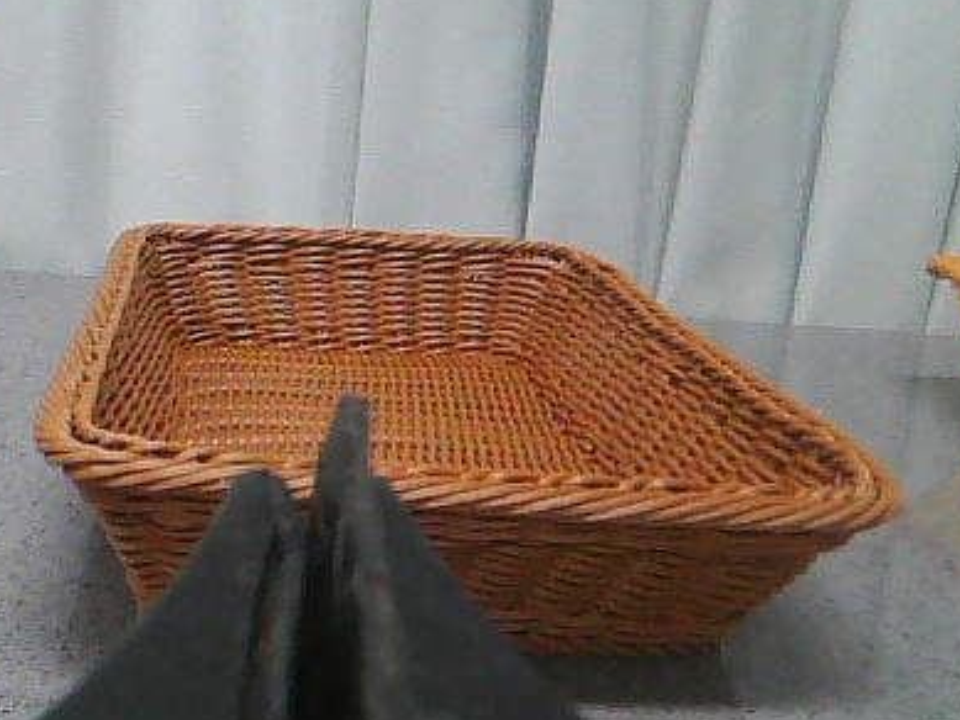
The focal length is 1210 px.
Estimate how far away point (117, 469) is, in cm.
30.3
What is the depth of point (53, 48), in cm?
76.2
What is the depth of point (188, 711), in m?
0.074
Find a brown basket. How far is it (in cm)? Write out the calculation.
Pixel: (620, 489)
Edge pixels: (49, 387), (897, 490)
Apparent span = sqrt((897 - 49)^2 + (490 - 387)^2) = 854 px
Physical span: about 24.1 cm
Depth = focal length * physical span / apparent span = 1210 * 24.1 / 854 = 34.1 cm
